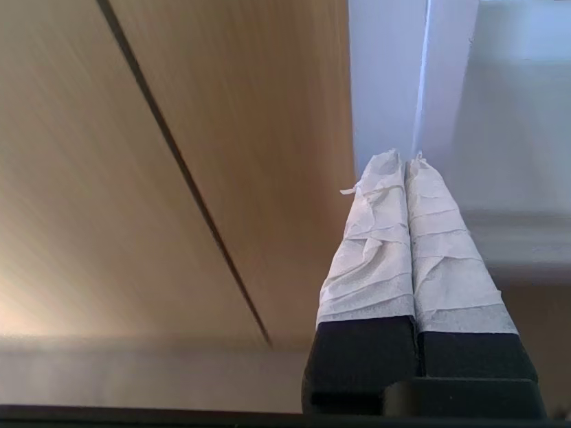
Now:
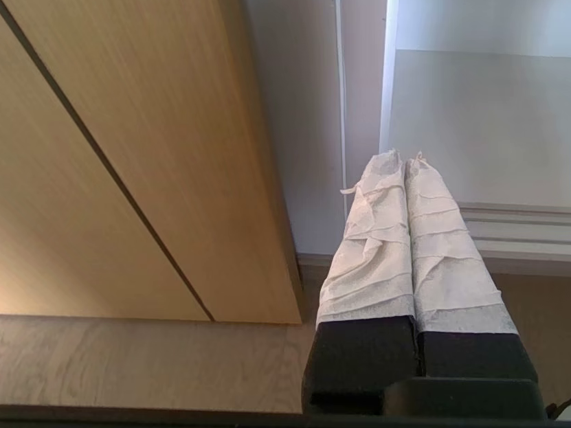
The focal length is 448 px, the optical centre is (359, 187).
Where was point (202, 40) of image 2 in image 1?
[318, 66]
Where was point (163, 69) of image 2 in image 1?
[272, 95]
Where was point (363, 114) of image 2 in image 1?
[434, 130]
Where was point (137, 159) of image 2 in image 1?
[225, 185]
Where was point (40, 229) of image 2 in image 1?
[110, 257]
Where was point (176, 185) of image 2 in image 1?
[260, 209]
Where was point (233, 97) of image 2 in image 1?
[338, 121]
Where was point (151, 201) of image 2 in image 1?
[230, 226]
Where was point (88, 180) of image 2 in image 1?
[170, 207]
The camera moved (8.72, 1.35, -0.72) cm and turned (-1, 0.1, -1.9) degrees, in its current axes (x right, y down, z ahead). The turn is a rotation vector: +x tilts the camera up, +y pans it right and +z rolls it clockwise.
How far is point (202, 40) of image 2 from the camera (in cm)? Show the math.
Same point in image 1: (318, 66)
Lens distortion: small
Without the rotation = (318, 66) rotated by (1, -0.1, 1.9) degrees = (321, 56)
Parallax in x = 321 - 202 = 119 px
Pixels from centre = 321 - 359 = -38 px
Depth = (focal length · move right - pixels from centre · move ahead) / parallax = (448 · 8.72 - (-38) · (-0.72)) / 119 = (3906.56 - 27.36) / 119 = 3879.2 / 119 = 32.6 cm
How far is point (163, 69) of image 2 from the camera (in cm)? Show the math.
Same point in image 1: (272, 95)
Lens distortion: small
Without the rotation = (272, 95) rotated by (1, -0.1, 1.9) degrees = (274, 84)
Parallax in x = 274 - 163 = 111 px
Pixels from centre = 274 - 359 = -85 px
Depth = (focal length · move right - pixels from centre · move ahead) / parallax = (448 · 8.72 - (-85) · (-0.72)) / 111 = (3906.56 - 61.2) / 111 = 3845.36 / 111 = 34.6 cm
